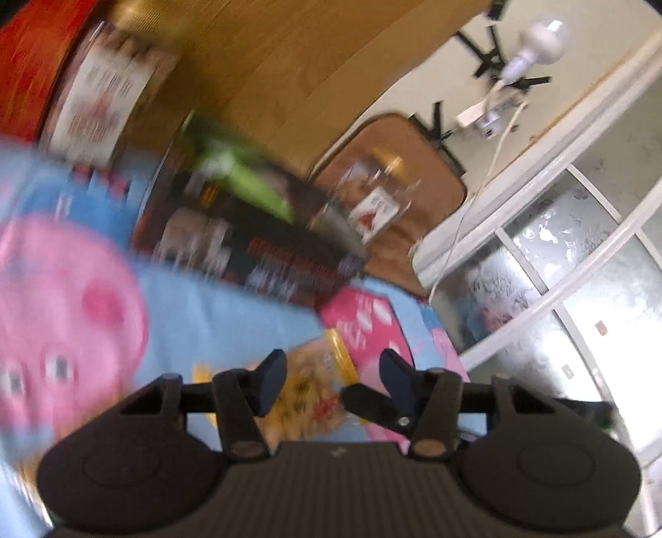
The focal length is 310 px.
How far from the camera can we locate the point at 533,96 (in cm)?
47.9

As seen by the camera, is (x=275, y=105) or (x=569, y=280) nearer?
(x=275, y=105)

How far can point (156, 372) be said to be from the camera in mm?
151

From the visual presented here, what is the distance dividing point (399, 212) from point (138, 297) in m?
0.371

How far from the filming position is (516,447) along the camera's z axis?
5.4 centimetres

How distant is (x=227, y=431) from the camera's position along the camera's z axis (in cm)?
6.4

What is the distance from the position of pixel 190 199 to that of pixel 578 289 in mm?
696

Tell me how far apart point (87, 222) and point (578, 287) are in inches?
30.57

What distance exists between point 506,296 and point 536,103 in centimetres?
46.3

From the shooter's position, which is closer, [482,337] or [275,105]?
[275,105]

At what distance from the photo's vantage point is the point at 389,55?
34.1 cm

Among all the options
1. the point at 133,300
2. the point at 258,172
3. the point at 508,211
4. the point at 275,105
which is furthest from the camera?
the point at 508,211

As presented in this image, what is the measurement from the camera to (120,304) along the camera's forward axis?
15.7cm

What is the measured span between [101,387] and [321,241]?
0.622 ft

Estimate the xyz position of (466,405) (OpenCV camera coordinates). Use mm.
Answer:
(41, 39, 87)

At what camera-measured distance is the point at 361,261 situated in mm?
282

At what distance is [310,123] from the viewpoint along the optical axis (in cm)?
40.2

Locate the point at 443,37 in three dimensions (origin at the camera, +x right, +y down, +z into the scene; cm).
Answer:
(15.8, -37.0, 33.0)

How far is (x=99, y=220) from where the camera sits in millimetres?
176

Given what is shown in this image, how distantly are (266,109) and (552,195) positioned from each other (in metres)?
0.672

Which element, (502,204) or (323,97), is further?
(502,204)

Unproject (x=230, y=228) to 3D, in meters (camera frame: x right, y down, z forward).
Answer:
(-0.076, -0.039, 0.206)

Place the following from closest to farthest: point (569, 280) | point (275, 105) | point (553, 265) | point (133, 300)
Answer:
point (133, 300), point (275, 105), point (569, 280), point (553, 265)
